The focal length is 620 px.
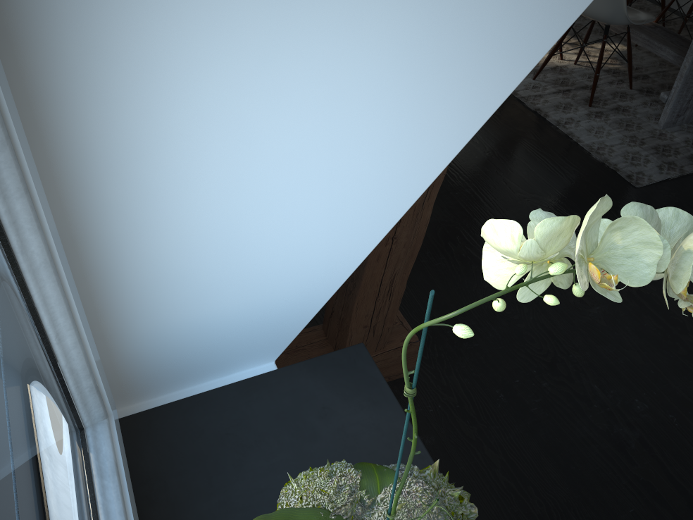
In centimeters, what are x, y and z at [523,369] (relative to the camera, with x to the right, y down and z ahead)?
(57, 35, 201)

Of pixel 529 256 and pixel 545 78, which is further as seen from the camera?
pixel 545 78

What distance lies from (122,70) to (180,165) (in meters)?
0.10

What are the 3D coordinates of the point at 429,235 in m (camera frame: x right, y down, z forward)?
(0.33, -0.10, 2.50)

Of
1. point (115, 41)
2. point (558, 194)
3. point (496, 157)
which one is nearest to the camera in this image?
point (115, 41)

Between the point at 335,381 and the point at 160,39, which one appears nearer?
the point at 160,39

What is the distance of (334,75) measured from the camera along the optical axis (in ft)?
1.83

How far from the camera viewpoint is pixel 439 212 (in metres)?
2.61

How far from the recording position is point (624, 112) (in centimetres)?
334

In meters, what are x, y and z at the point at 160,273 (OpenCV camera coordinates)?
(-0.18, 0.01, 0.62)

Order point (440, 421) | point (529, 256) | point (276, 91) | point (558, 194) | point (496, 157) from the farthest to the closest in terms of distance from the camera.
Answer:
point (496, 157), point (558, 194), point (440, 421), point (276, 91), point (529, 256)

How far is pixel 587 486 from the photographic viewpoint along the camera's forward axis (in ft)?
5.62

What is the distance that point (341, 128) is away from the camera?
1.96 ft

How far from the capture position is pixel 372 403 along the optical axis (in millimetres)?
740

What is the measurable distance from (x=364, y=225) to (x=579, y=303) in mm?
1766

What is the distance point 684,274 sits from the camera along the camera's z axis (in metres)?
0.30

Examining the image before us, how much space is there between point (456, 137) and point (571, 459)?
1.41 metres

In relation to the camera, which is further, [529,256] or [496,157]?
[496,157]

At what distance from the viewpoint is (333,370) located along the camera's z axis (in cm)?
77

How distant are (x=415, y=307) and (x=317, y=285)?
1500 millimetres

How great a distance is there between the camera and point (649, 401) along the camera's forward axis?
194cm

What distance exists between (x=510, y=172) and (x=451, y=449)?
1.51 m

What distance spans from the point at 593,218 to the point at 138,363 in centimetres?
54
